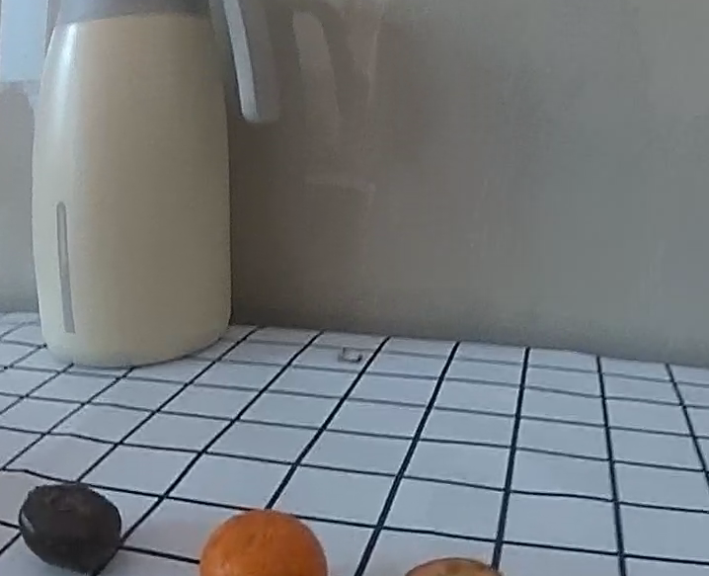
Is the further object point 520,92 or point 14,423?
point 520,92

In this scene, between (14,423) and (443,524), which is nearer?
(443,524)

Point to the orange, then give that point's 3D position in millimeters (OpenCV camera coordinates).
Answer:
[263, 570], at (-28, 81, 203)

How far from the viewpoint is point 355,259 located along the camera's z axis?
20.30 inches

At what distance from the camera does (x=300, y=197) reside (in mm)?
516

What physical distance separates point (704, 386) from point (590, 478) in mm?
157

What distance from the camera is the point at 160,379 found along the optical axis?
1.393ft

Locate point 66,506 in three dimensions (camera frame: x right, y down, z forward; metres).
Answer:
(-0.106, 0.073, 0.244)

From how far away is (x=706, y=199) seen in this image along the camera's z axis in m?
0.445

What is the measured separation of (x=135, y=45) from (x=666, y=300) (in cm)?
37.4

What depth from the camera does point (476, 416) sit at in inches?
14.69

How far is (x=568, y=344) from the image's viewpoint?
488mm

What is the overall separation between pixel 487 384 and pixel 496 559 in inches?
6.82

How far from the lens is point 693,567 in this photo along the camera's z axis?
9.35 inches

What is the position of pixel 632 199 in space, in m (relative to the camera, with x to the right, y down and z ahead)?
(0.178, -0.064, 0.459)

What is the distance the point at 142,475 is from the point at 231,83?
0.283 metres

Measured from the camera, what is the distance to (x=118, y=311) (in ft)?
1.413

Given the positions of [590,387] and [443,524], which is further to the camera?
[590,387]
